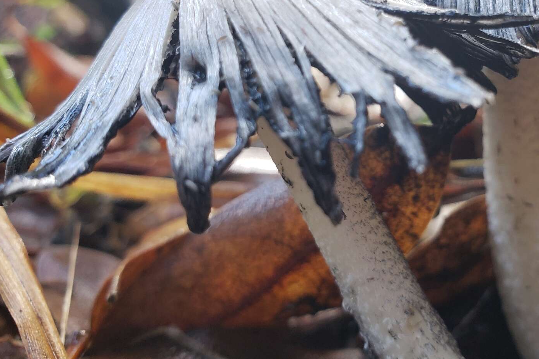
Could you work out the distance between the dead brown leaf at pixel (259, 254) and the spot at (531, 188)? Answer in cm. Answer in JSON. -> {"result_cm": 3.8}
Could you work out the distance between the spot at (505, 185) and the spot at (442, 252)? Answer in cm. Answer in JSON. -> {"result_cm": 1.5}
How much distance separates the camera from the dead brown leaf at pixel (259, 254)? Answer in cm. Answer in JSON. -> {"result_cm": 11.0}
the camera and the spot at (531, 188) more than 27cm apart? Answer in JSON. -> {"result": false}
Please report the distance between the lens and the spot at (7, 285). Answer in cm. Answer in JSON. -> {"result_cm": 10.2}
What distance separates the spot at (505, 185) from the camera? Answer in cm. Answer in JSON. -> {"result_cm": 11.1}
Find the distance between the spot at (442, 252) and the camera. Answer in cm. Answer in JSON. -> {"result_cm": 11.9}
